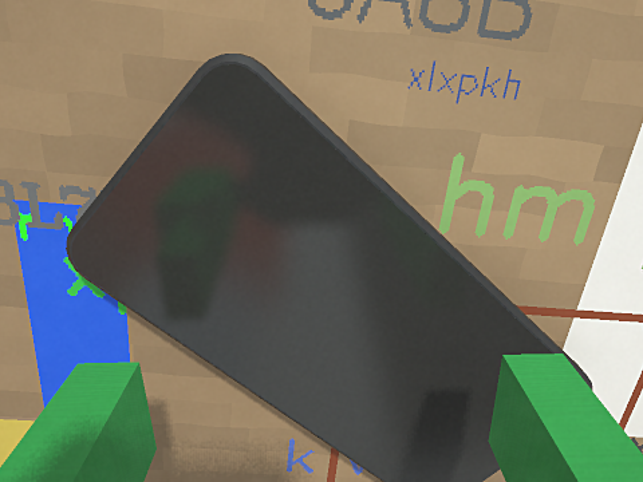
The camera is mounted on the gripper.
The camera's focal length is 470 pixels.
Operator: Would you say the surface at (x=260, y=182) sits under 30 centimetres away from the camera? Return a boolean.
Robot: true
Operator: What is the depth value of the surface at (x=35, y=255)?
Robot: roughly 12.2 centimetres
Operator: how far is it the phone at pixel (x=306, y=279) to the surface at (x=583, y=138)
Robot: roughly 7.6 centimetres
Operator: Please tell me the depth of the phone at pixel (x=306, y=279) as seen from the camera.
Robot: roughly 11.8 centimetres
Operator: The surface at (x=98, y=181) to the surface at (x=35, y=255), how far?
Robot: roughly 2.8 centimetres
Operator: Find the distance between the surface at (x=583, y=138) and the camera.
Robot: roughly 11.4 centimetres
